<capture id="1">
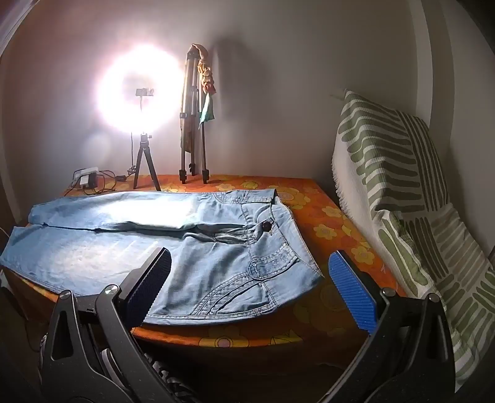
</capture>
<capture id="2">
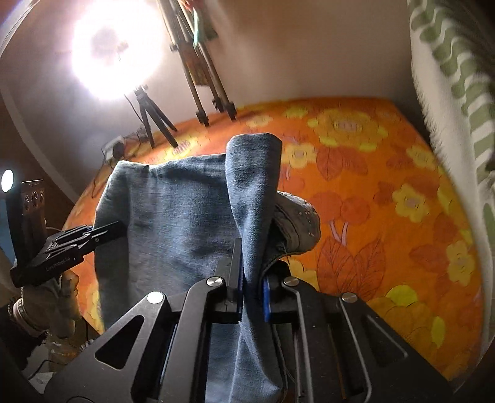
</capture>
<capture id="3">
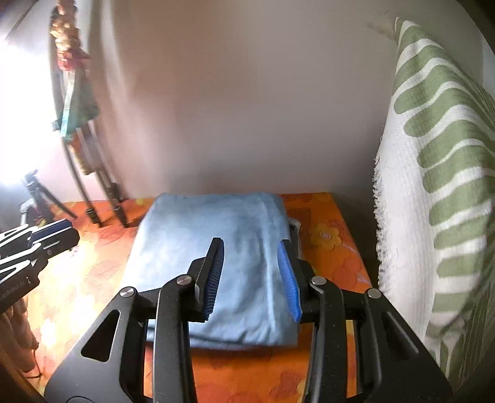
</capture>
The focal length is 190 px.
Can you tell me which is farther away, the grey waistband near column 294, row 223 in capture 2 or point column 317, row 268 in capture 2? Point column 317, row 268 in capture 2, it's more distant.
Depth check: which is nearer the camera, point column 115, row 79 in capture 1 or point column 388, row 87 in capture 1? Point column 115, row 79 in capture 1 is closer to the camera.
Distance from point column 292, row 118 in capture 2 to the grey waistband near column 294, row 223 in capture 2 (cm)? Straight line: 37.0 cm.
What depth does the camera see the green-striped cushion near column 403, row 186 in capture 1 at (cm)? Maybe 50.8 cm.
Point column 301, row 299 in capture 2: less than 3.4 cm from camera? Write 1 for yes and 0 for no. 0
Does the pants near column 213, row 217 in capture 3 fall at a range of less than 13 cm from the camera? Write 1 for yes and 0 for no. 0
